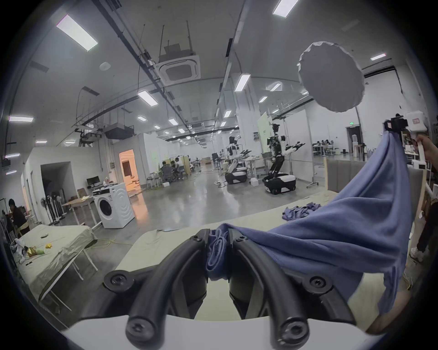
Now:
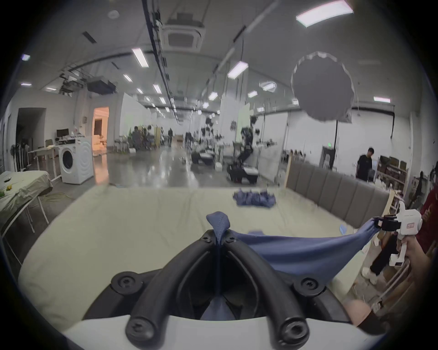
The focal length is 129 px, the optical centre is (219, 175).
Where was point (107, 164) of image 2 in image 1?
[144, 202]
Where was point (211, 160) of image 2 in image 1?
[245, 177]
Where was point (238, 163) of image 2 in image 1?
[274, 175]
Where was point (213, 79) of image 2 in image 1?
[222, 97]
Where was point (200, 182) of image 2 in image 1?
[241, 202]
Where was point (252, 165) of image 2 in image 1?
[287, 171]
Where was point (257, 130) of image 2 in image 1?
[283, 137]
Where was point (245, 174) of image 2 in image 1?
[283, 183]
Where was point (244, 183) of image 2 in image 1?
[284, 192]
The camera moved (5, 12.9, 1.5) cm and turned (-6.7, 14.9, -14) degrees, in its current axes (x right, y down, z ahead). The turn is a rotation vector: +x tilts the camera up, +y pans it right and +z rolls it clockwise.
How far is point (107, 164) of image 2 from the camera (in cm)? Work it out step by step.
Match in image 1: (144, 202)
Lens distortion: too large to triangulate
Depth ≈ 300.2 cm
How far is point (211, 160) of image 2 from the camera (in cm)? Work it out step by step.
Match in image 1: (245, 177)
Lens distortion: small
Corrected for the turn = (245, 177) rotated by (6.7, -14.9, 14) degrees = (212, 164)
Shift in y = 164 − 160 = 4 px, too small to triangulate
Depth ≈ 433.9 cm
